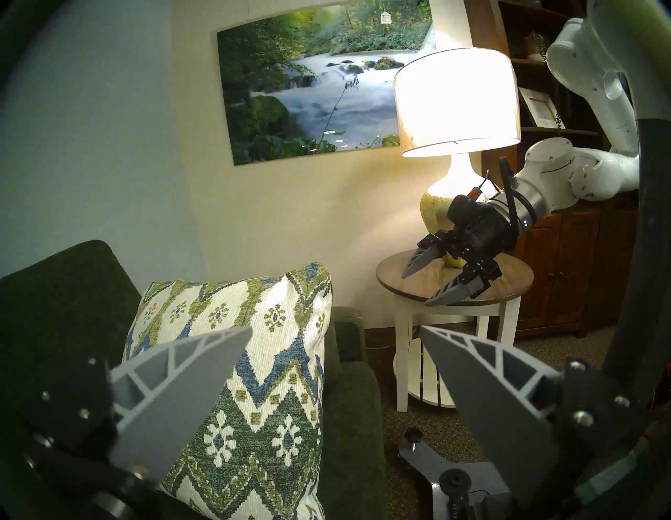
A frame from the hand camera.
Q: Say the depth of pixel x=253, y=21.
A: ~117.2 centimetres
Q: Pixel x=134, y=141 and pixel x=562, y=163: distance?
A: ~159.0 centimetres
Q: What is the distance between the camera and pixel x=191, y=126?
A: ~139.6 centimetres
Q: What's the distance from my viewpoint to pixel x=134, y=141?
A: ~108.2 centimetres
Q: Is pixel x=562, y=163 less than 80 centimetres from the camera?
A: yes
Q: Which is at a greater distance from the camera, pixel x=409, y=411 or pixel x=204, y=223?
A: pixel x=204, y=223
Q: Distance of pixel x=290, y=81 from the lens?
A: ~128.3 centimetres
